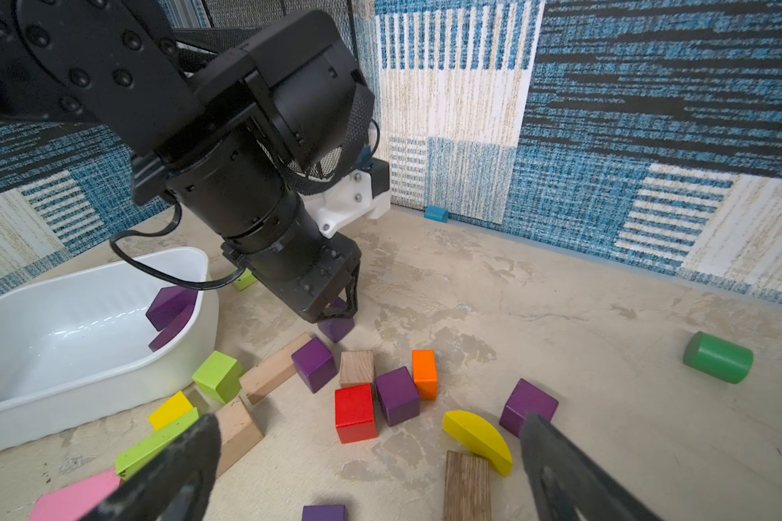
**Question:** I want to know how far the oblong brick @ 169,304 is from the camera. [cm] A rough figure will do. Tell me briefly.
**Answer:** Close to 35 cm.

**Question:** I want to know how far the red cube @ 354,411 is from the camera. [cm] A rough figure will do. Tell me briefly.
**Answer:** Close to 24 cm.

**Question:** I want to know how far the gripped block @ 336,328 is from the camera. [cm] A rough figure will do. Tell me briefly.
**Answer:** Close to 32 cm.

